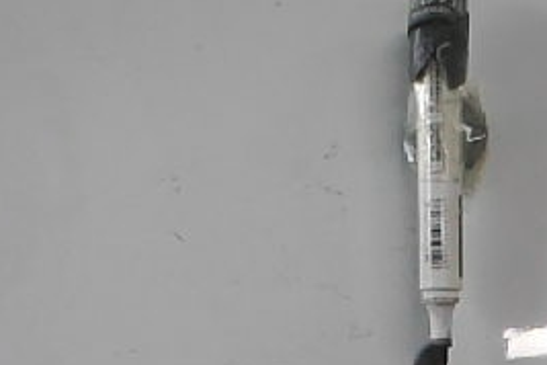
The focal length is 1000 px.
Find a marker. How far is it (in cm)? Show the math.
Position in the image: (437, 7)
Opposite edges: (410, 155), (466, 155)
Span in pixels = 466 − 410 = 56 px
Actual span ≈ 1.9 cm
Depth = focal length × actual span / span in pixels = 1000 × 1.9 / 56 = 33.9 cm
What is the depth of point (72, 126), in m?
0.37
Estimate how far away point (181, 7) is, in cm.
37.3
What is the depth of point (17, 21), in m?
0.37
